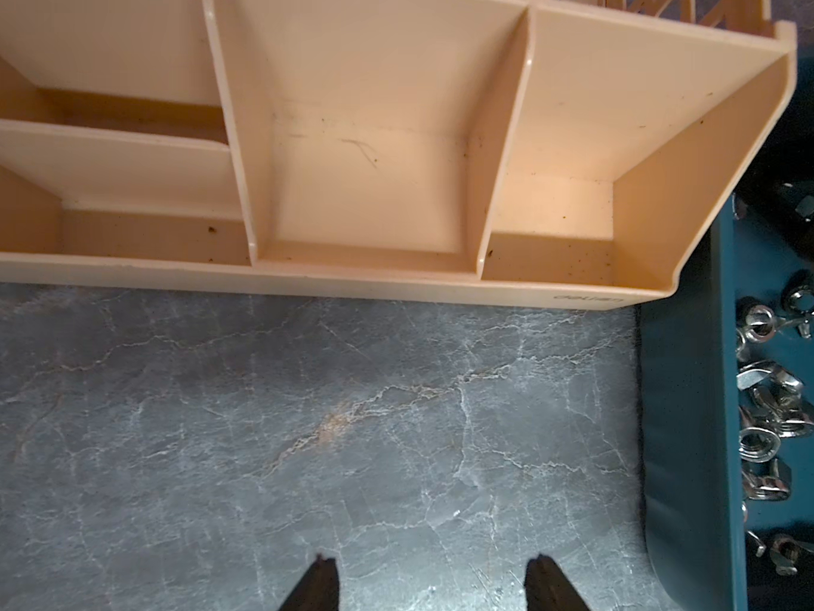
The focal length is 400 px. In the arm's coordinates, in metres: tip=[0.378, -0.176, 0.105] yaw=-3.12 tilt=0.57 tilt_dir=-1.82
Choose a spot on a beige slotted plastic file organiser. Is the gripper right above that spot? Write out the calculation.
Beige slotted plastic file organiser: pixel (502, 149)
Where the gripper would land: (397, 480)
Error right in the picture ~ 0.026 m
Error up in the picture ~ 0.111 m
Picture right, in the arm's axes = (cos(yaw), sin(yaw)) = (cos(-3.12), sin(-3.12)) = (-1.000, -0.022)
Picture up, in the arm's axes = (-sin(yaw), cos(yaw)) = (0.022, -1.000)
Move = error right * picture right + error up * picture up = 0.026 * (-1.000, -0.022) + 0.111 * (0.022, -1.000) = (-0.024, -0.112) m
Goal = tip + move = (0.378, -0.176) + (-0.024, -0.112) = (0.354, -0.288) m
Distance to move = sqrt((-0.024)**2 + (-0.112)**2) = 0.115 m
Lined up (within 0.02 m)? 0.115 >= 0.02, so no
